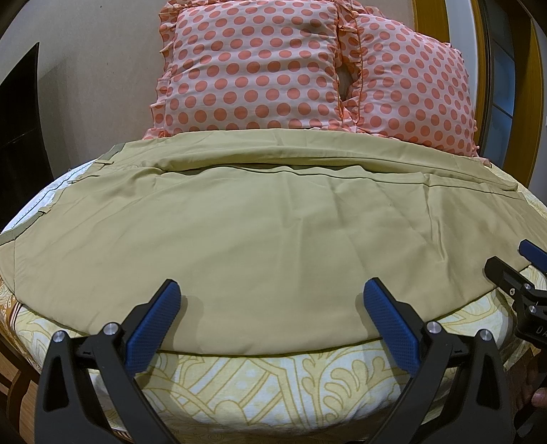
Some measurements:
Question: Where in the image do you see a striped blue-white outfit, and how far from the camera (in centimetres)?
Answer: no striped blue-white outfit in this image

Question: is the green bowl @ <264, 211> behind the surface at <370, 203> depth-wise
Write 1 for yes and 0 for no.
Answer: can't see any green bowl

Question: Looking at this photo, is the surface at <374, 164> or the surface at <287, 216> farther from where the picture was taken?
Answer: surface at <374, 164>

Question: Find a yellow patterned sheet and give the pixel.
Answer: <267, 378>

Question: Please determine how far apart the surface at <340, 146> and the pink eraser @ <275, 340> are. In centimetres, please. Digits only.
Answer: not in view

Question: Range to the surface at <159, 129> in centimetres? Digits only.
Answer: 47.8

